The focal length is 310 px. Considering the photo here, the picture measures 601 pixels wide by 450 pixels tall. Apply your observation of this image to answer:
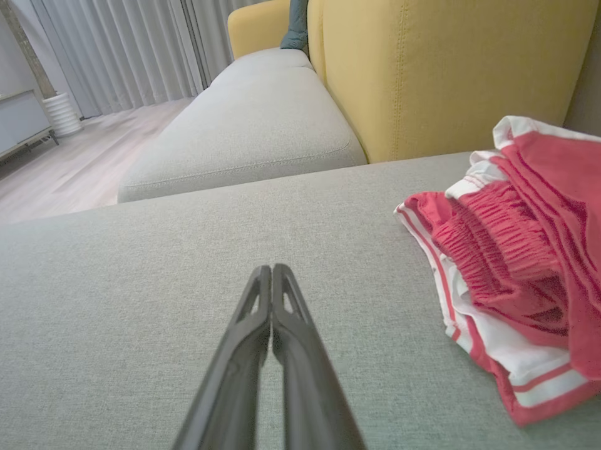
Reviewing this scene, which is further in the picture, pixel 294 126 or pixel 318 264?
pixel 294 126

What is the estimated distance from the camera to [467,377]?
0.604ft

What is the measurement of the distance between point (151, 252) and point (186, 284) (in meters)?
0.082

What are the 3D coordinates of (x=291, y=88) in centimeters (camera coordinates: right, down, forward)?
(-3.4, -45.6, 106.8)

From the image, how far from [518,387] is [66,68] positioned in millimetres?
4568

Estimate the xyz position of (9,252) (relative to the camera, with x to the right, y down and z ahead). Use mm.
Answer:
(-411, 36, 385)

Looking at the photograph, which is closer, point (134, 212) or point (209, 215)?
point (209, 215)

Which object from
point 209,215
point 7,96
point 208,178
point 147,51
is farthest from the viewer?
point 147,51

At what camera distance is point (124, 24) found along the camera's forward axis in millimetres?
3147

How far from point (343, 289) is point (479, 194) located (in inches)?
4.40

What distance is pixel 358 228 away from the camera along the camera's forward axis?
0.310 metres

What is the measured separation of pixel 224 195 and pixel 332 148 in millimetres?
298

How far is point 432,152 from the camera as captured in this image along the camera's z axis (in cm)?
57.1

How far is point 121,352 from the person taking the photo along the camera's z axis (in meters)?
0.219

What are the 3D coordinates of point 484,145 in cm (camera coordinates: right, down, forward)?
(30.9, -13.3, 56.1)

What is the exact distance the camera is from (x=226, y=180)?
0.642 m

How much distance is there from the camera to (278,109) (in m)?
0.849

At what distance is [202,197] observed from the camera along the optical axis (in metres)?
0.436

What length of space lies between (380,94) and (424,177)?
24.7cm

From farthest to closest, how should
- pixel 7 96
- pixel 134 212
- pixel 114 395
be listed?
pixel 7 96 → pixel 134 212 → pixel 114 395

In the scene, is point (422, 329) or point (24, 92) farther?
point (24, 92)

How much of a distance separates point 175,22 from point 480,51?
3592 millimetres

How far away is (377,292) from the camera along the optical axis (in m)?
0.240
